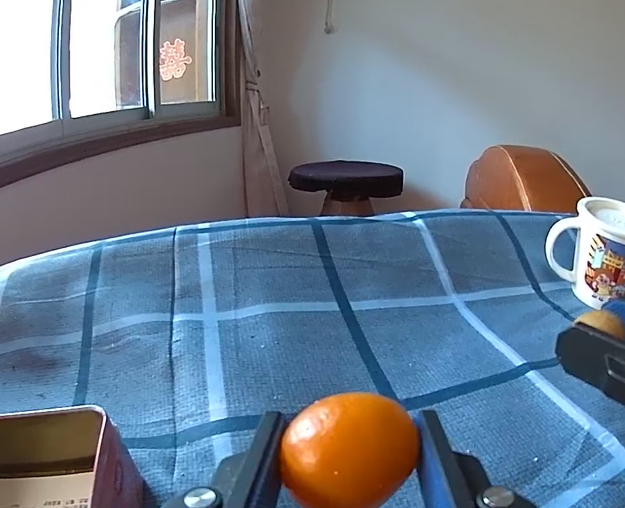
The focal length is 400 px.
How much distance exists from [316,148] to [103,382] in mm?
2370

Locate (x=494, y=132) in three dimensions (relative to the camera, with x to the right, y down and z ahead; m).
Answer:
(1.049, -0.760, 2.137)

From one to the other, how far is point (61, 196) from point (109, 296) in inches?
42.94

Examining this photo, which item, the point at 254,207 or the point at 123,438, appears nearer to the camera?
the point at 123,438

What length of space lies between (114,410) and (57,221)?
117.3 centimetres

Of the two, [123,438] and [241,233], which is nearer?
[123,438]

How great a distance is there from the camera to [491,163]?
1.48 m

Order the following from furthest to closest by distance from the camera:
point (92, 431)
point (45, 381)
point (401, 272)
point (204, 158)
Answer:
1. point (204, 158)
2. point (401, 272)
3. point (45, 381)
4. point (92, 431)

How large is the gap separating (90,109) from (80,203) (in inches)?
15.94

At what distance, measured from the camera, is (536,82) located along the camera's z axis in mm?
1946

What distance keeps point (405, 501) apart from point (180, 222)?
1820 mm

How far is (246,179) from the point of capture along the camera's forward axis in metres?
2.36

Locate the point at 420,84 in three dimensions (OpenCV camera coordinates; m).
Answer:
(0.610, -1.031, 2.172)

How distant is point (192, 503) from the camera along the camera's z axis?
0.227 ft

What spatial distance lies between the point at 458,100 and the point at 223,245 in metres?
2.21

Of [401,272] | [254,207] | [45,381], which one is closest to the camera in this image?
[45,381]

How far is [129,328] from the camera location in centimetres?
28.1

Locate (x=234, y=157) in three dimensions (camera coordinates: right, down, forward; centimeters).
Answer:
(-44.9, -56.4, 224.3)

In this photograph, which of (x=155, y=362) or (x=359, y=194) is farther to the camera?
(x=359, y=194)

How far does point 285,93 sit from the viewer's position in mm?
2405

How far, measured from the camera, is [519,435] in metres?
0.19

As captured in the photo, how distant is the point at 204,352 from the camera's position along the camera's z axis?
264 mm

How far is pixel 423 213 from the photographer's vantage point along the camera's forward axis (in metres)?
0.41
